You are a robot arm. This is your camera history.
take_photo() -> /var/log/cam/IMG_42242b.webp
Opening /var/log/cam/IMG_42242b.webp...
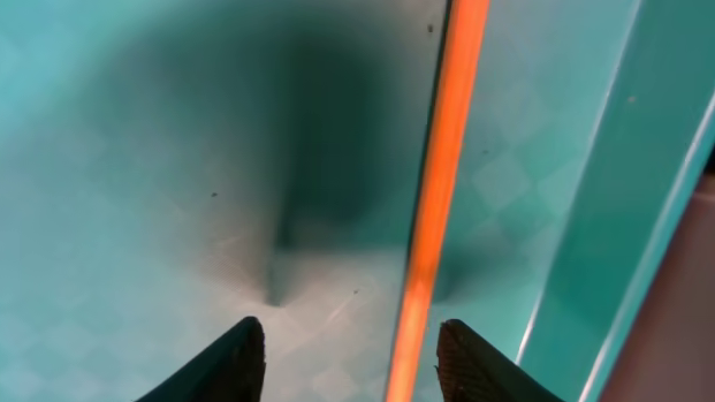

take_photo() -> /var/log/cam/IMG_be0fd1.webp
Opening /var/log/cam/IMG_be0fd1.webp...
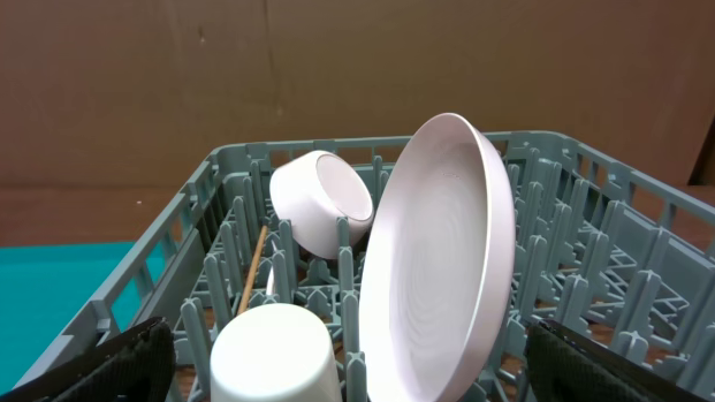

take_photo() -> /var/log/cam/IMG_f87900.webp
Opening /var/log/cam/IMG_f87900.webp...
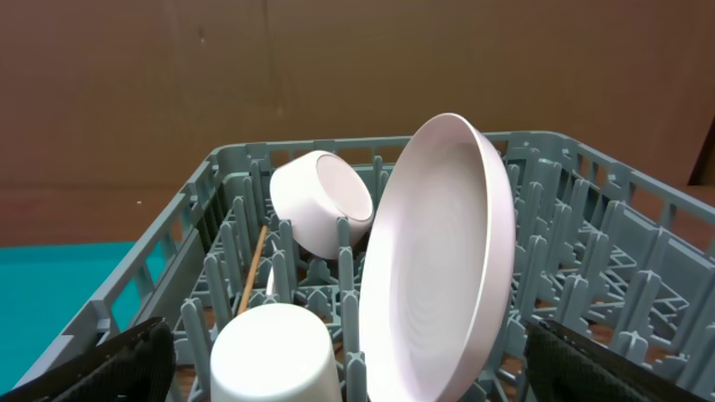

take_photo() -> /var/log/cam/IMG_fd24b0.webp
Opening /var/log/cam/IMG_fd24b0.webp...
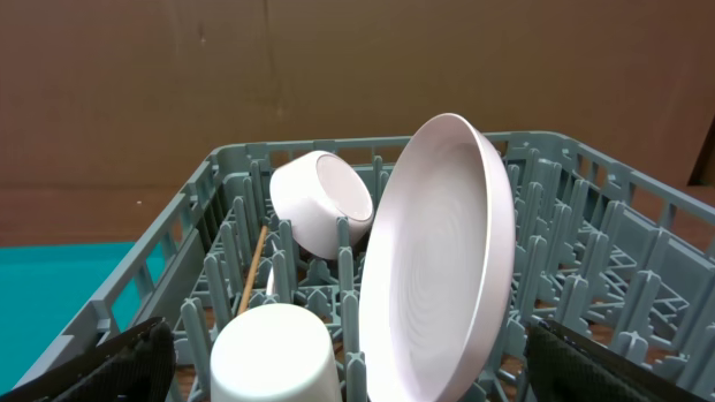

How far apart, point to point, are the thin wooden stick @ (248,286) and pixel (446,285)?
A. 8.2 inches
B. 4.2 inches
A.
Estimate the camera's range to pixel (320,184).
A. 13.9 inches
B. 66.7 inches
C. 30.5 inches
A.
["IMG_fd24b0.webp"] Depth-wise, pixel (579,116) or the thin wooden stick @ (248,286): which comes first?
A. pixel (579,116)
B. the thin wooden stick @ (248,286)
B.
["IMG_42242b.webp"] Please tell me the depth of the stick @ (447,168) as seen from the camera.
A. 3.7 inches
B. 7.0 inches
A.
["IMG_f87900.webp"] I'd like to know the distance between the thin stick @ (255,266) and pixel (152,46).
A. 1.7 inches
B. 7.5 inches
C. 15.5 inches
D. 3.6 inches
C.
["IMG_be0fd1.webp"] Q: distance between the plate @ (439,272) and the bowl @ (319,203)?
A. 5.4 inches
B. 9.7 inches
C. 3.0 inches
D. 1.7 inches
A.
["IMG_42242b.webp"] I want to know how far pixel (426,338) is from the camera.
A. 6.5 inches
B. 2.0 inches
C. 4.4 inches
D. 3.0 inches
C.
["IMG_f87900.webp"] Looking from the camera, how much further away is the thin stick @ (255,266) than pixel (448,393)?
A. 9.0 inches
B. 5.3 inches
A.
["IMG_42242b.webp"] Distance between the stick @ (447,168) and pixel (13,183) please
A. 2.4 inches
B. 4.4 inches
B.
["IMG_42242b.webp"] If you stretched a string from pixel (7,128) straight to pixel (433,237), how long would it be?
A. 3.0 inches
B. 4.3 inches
B.
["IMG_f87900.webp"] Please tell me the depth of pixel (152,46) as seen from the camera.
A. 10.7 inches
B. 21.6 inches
B.
